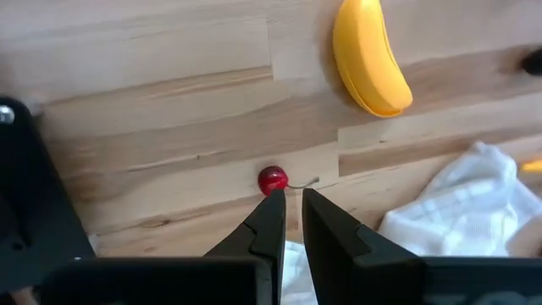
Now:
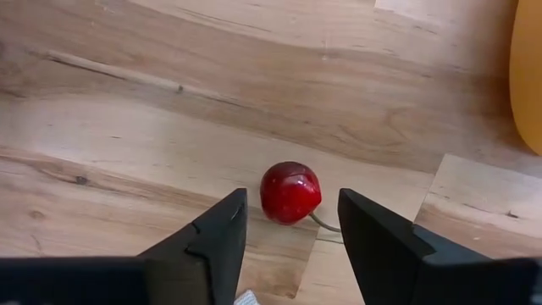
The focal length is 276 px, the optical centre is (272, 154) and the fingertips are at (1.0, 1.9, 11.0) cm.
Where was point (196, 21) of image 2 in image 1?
[187, 124]
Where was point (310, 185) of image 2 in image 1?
[281, 173]
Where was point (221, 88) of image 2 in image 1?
[218, 147]
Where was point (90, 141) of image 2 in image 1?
[163, 200]
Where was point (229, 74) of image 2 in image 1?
[218, 139]
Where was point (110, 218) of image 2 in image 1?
[187, 233]
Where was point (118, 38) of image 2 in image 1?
[157, 147]
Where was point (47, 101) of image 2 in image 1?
[135, 191]
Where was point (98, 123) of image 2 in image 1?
[165, 190]
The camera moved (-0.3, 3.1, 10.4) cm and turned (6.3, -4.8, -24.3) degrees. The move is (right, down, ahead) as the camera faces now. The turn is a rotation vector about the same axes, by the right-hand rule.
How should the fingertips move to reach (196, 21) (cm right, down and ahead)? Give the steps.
Match in image 1: (187, 124)
Lens distortion: small
Corrected for the turn = (187, 124) rotated by (-6.3, 4.8, 24.3) degrees = (225, 127)
Shift in y = 127 − 21 = 106 px
Pixels from centre = 127 − 154 = -27 px
Depth = (focal length × move down − pixels from centre × move ahead) ÷ shift = (276 × 3.1 − (-27) × 10.4) ÷ 106 = (855.6 − (-280.8)) ÷ 106 = 1136.4 ÷ 106 = 10.7 cm
Right of the camera = (x − centre x) × depth ÷ focal length = (196 − 272) × 10.7 ÷ 276 = -2.9 cm
Down from the camera = (y − centre y) × depth ÷ focal length = (21 − 154) × 10.7 ÷ 276 = -5.2 cm
From the fingertips = (right, down, depth) − fingertips = (-2.9, -5.2, 10.7) − (1.0, 1.9, 11.0) = (-3.9, -7.1, -0.3) cm
Between the fingers? no
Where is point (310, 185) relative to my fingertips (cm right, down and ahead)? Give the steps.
Match in image 1: (281, 173)
Lens distortion: small
Corrected for the turn = (281, 173) rotated by (-6.3, 4.8, 24.3) degrees = (289, 210)
Shift in y = 210 − 185 = 25 px
Pixels from centre = 210 − 154 = 56 px
Depth = (focal length × move down − pixels from centre × move ahead) ÷ shift = (276 × 3.1 − 56 × 10.4) ÷ 25 = (855.6 − 582.4) ÷ 25 = 273.2 ÷ 25 = 10.9 cm
Right of the camera = (x − centre x) × depth ÷ focal length = (310 − 272) × 10.9 ÷ 276 = 1.5 cm
Down from the camera = (y − centre y) × depth ÷ focal length = (185 − 154) × 10.9 ÷ 276 = 1.2 cm
From the fingertips = (right, down, depth) − fingertips = (1.5, 1.2, 10.9) − (1.0, 1.9, 11.0) = (0.5, -0.7, -0.1) cm
Between the fingers? yes
